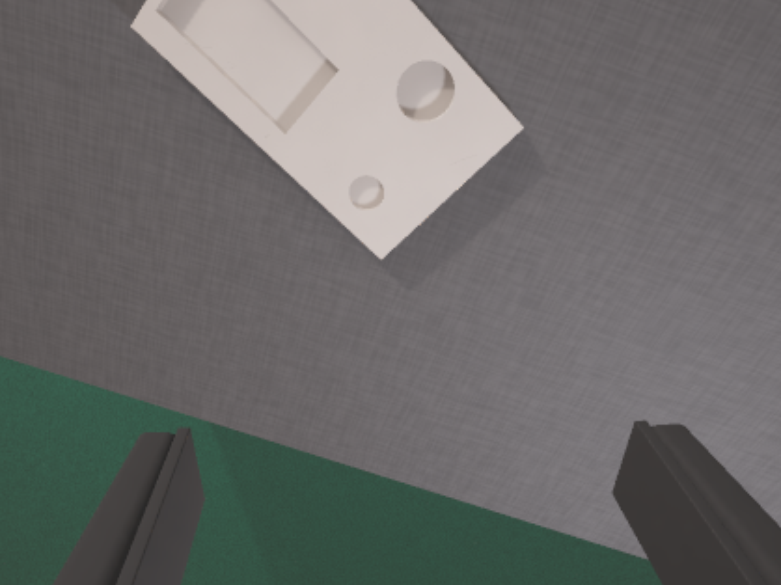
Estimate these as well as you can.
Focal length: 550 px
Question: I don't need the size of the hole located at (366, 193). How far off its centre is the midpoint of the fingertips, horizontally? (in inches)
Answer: 2.1

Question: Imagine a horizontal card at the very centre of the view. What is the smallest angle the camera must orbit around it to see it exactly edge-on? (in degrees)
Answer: 64

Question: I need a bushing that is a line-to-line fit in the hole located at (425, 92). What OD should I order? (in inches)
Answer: 1.4

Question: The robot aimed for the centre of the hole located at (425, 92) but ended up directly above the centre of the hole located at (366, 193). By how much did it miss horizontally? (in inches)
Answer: 2.9

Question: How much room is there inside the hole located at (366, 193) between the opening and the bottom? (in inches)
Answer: 0.2

